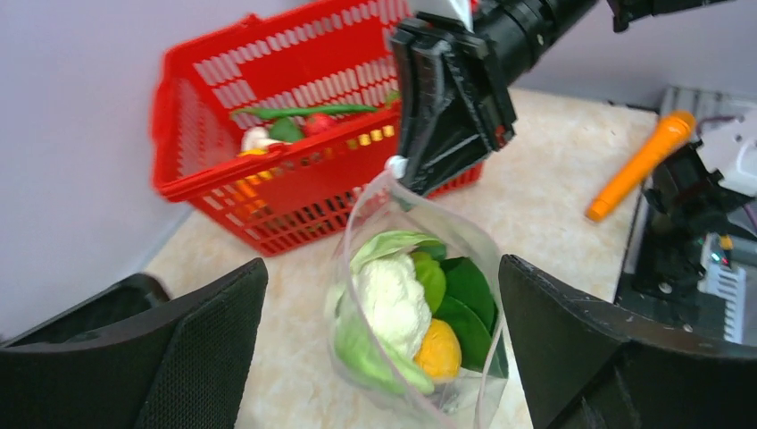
how far is the bag near column 398, row 223 off the gripper centerline, left or right? I need it in inches. 0.4 inches right to line up with the bag near column 398, row 223.
What forward advance puts the fingertips level with the bag near column 398, row 223? I need it in inches. It's 4.4 inches.
